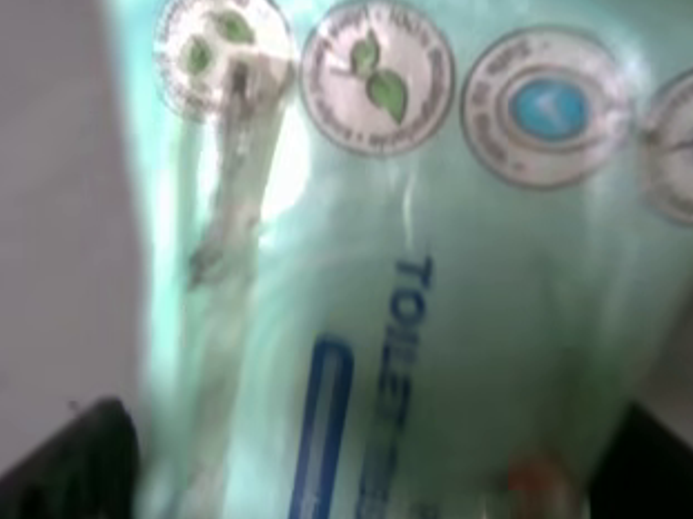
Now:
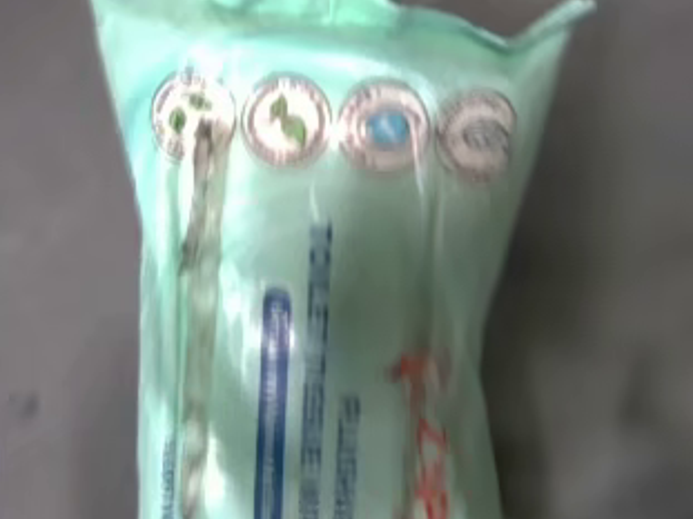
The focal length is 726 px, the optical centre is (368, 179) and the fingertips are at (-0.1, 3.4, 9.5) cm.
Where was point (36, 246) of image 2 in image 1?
[6, 192]
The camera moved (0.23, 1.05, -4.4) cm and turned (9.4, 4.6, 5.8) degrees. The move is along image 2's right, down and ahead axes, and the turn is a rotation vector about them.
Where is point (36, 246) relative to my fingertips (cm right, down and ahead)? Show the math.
Same point in image 1: (6, 192)
Lens distortion: small
With the camera's turn undone = (6, 192) rotated by (-9.4, -4.6, -5.8) degrees = (-69, 358)
Disparity in y = 358 - 246 = 112 px
Pixels from centre = 358 - 179 = 179 px
Depth = (focal length * move down - pixels from centre * move ahead) / disparity = (726 * 1.05 - 179 * (-4.4)) / 112 = (762.3 - (-787.6)) / 112 = 1549.9 / 112 = 13.8 cm
Right of the camera = (x - centre x) * depth / focal length = (36 - 368) * 13.8 / 726 = -6.3 cm
Down from the camera = (y - centre y) * depth / focal length = (246 - 179) * 13.8 / 726 = 1.3 cm
Offset = (right, down, depth) - fingertips = (-6.3, 1.3, 13.8) - (-0.1, 3.4, 9.5) = (-6.2, -2.1, 4.3) cm
Would the fingertips close on that exact spot? no
